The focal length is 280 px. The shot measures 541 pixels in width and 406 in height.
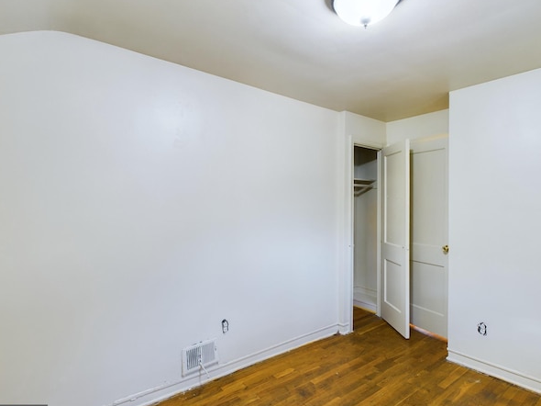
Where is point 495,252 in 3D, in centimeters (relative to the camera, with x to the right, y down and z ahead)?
(190, 41, 237)

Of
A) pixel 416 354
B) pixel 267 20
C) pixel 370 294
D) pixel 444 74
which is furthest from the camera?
pixel 370 294

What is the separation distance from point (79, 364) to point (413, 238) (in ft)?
11.0

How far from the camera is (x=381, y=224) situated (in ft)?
11.8

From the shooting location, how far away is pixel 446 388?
2.19 metres

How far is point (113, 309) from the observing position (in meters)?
1.86

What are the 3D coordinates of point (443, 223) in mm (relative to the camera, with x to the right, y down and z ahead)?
(1849, 223, 3019)

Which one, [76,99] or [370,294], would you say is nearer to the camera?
[76,99]

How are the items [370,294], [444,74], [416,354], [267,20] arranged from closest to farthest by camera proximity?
[267,20] → [444,74] → [416,354] → [370,294]

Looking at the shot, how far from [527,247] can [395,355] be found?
57.1 inches

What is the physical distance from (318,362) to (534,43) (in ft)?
9.45

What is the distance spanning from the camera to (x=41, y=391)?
164 cm

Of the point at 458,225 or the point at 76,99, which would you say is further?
the point at 458,225

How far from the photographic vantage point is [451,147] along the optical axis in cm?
266

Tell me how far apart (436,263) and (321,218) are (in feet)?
4.44

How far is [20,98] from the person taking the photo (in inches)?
64.0

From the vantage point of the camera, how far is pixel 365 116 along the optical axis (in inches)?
133

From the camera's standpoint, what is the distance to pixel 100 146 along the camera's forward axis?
184 centimetres

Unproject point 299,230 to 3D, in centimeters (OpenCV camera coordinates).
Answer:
(29, 28, 288)

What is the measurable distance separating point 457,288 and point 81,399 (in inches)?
121

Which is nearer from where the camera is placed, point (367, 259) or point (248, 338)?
point (248, 338)

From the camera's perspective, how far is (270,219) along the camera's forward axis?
265 cm

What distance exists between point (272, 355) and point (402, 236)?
1837 mm
